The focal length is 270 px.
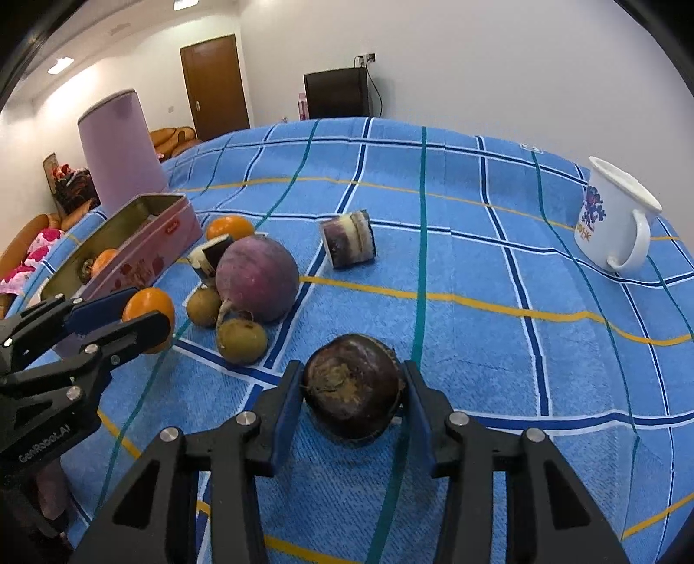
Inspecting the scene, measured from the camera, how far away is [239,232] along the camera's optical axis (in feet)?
0.665

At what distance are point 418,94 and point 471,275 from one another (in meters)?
1.535

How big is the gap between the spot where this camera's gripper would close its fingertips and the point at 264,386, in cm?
4.7

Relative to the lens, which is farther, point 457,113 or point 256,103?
point 256,103

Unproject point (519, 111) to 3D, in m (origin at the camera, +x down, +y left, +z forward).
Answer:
(-0.840, -0.759, 0.789)

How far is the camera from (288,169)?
1.035 feet

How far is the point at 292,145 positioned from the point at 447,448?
38.5 cm

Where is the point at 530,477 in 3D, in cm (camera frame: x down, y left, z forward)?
(4.7, -4.8, 4.6)

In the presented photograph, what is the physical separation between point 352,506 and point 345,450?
2.7 cm

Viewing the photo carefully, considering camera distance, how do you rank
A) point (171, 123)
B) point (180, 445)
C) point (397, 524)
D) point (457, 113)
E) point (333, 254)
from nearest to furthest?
point (180, 445) < point (397, 524) < point (333, 254) < point (457, 113) < point (171, 123)

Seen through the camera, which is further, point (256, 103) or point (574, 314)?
point (256, 103)

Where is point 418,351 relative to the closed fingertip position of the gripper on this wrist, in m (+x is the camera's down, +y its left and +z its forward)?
(-0.008, -0.036, 0.012)

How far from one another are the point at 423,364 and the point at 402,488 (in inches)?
2.60

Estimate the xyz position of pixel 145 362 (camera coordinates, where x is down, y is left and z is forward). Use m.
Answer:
(0.045, 0.142, 0.141)

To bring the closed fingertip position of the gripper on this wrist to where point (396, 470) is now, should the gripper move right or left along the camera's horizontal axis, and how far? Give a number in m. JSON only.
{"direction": "right", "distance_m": 0.019}

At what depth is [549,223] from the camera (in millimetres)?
235

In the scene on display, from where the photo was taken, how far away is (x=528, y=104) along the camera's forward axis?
72.6cm

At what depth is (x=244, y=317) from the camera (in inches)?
5.44

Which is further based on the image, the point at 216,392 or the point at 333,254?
the point at 333,254

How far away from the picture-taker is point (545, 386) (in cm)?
11.5

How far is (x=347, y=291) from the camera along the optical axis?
176 millimetres

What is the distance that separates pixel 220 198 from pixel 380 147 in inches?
8.56

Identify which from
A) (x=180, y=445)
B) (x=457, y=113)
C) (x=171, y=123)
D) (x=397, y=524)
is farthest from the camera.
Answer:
(x=171, y=123)

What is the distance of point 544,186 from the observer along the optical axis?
0.243 m

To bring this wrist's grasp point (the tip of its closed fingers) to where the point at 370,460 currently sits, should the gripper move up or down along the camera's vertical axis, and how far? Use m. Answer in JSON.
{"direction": "down", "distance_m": 0.036}

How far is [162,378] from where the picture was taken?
13.3 cm

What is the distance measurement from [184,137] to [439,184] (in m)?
3.847
